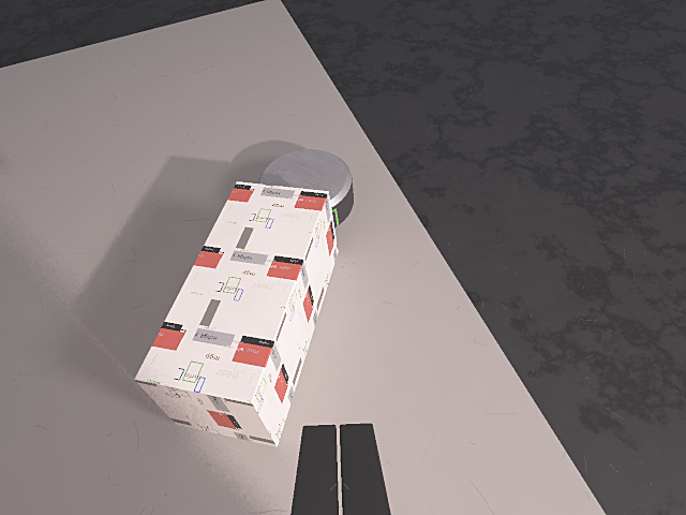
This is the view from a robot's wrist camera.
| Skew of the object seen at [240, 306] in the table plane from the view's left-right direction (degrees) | 76 |
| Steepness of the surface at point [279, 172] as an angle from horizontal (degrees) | 0 |
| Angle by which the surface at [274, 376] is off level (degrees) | 90 |
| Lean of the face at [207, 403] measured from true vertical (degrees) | 0 |
